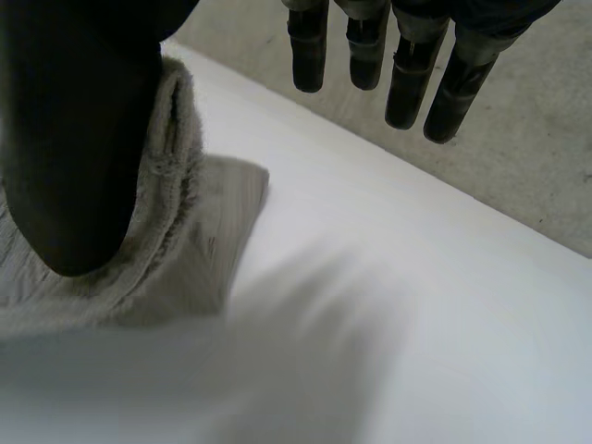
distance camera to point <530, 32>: 53 cm
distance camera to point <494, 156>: 60 cm
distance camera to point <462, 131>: 61 cm
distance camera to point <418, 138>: 65 cm
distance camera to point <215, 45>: 84 cm
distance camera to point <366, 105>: 69 cm
